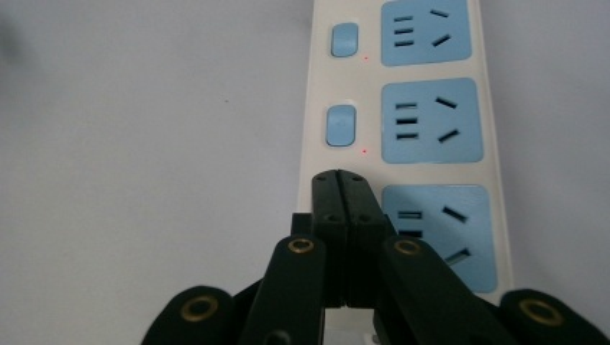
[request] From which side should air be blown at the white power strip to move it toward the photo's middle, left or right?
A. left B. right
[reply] B
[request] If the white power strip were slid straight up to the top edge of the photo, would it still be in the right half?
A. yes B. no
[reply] A
